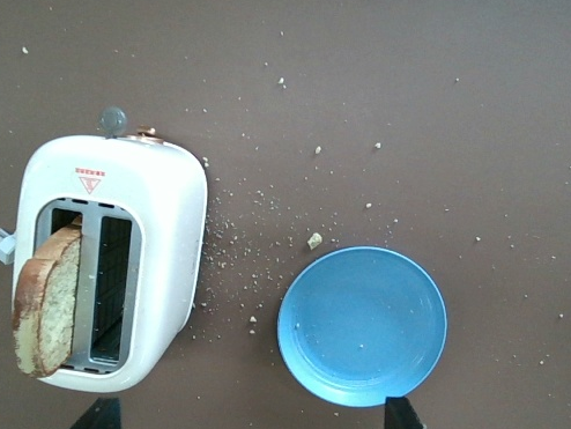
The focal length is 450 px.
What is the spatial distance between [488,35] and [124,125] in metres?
0.40

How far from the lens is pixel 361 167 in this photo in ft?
1.70

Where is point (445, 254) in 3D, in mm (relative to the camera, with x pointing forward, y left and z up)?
(529, -189, -48)

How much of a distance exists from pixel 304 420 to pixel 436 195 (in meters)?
0.32

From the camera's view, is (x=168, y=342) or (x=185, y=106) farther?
(x=185, y=106)

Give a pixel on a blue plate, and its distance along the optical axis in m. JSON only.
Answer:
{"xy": [362, 325], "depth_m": 0.535}

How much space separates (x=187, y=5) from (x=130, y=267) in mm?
301

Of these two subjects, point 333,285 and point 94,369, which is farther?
point 333,285

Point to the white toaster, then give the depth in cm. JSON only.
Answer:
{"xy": [157, 221], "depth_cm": 36.4}

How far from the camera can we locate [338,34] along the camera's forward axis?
0.50 meters

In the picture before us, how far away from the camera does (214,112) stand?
0.51m

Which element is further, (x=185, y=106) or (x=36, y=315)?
(x=185, y=106)

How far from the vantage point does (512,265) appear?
0.53 m

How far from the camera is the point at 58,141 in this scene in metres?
0.36

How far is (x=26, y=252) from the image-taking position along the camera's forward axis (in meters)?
0.36

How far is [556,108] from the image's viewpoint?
50.8 cm

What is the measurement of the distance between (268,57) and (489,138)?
265 mm

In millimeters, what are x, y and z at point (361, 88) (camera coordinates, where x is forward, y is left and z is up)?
(506, -84, 140)

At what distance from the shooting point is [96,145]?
0.36m
